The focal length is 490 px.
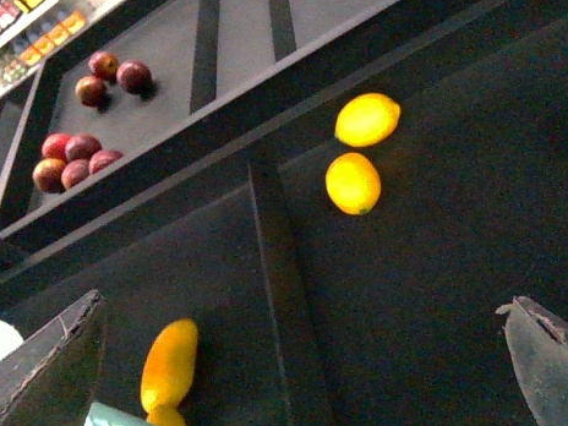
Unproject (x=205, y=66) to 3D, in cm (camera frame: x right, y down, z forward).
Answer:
(-16.5, -30.5, 100.4)

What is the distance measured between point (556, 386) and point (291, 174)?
2.159ft

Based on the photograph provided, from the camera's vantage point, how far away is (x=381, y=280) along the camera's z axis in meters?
0.572

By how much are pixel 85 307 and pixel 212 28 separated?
112.9 cm

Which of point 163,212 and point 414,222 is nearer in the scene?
point 414,222

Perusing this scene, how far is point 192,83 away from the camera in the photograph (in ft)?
3.114

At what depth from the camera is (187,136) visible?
2.780 feet

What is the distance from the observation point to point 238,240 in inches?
28.49

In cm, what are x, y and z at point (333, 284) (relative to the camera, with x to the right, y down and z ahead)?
(6.0, 8.7, 60.1)

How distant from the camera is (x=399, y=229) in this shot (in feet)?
1.953

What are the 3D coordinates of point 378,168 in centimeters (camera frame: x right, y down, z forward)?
(12.7, -6.0, 66.0)

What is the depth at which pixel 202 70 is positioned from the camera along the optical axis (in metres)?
0.992

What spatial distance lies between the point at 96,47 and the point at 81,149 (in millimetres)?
587

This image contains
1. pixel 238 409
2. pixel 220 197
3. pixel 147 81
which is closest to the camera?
pixel 238 409

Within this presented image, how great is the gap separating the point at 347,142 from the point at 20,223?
2.315 ft

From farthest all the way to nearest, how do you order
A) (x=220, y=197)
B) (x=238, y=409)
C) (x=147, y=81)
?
(x=147, y=81) > (x=220, y=197) > (x=238, y=409)

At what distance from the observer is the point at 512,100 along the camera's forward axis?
60.9 centimetres

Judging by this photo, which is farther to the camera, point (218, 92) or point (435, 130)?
point (218, 92)

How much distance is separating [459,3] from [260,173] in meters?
0.389

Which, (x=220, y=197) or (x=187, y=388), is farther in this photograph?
(x=220, y=197)

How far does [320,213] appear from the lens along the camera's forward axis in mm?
670

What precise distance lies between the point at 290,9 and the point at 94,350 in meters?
1.004

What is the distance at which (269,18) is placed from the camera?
939 mm
